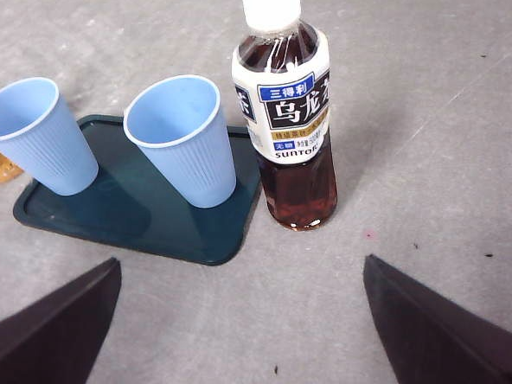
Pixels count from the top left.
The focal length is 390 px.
Prompt: Check the distance from my fingertips to the dark tea bottle at pixel x=286, y=108. Answer in a sentence.
Response: The distance from the fingertips to the dark tea bottle at pixel x=286, y=108 is 13.4 cm.

